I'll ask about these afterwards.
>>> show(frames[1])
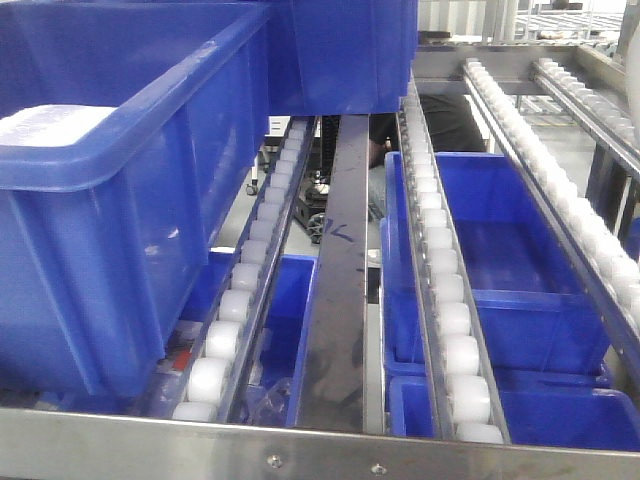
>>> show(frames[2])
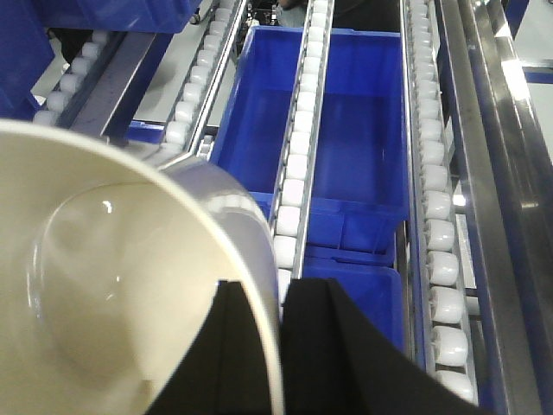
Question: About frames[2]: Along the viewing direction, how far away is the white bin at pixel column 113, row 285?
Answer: Around 6.5 inches.

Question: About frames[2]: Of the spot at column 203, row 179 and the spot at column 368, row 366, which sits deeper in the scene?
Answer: The spot at column 203, row 179.

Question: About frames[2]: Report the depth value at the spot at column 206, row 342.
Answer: Around 3.3 inches.

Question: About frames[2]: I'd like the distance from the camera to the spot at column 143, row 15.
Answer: Around 21.9 inches.

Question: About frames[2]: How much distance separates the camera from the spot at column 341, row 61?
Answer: Around 37.6 inches.

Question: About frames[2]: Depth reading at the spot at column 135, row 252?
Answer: Around 6.5 inches.

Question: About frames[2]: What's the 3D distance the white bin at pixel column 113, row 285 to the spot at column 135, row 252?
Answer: Around 0.6 inches.

